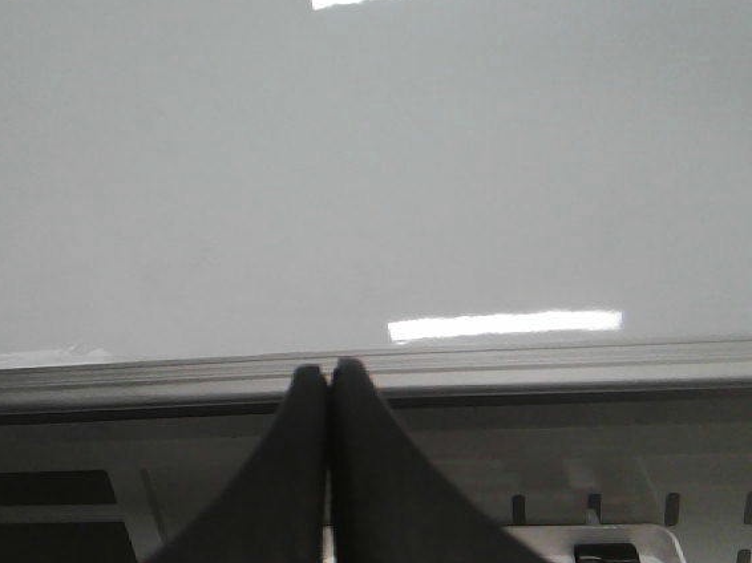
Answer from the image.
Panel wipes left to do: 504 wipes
1. Robot, how far forward along the gripper's axis is the rail seen at (540, 368) from your fingertips, in cm?
14.3 centimetres
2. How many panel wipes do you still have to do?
I still have 504 wipes left to do.
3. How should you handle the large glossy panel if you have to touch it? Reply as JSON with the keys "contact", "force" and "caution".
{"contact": "touch it with a soft or padded surface, or hold it by its edge", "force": "light", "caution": "avoid scraping the smooth face with hard fingertips"}
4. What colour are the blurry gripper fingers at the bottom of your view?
Dark grey to black
5. Sideways distance, fingertips to the rail seen at (540, 368), in cm?
9.1 centimetres to the right
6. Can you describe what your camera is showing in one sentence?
A large, smooth, glossy panel with a metallic strip along its bottom edge fills most of the view, with a slotted surface beneath it and blurry dark gripper fingers in front.
